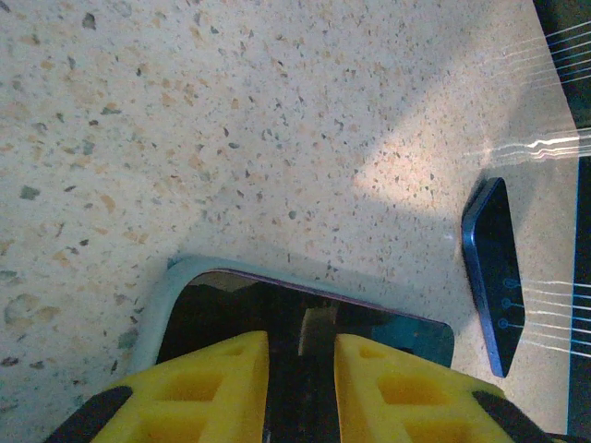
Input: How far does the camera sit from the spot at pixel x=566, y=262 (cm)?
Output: About 51.2 cm.
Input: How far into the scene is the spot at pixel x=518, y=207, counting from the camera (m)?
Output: Around 0.329 m.
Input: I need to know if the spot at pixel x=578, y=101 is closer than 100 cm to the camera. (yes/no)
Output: yes
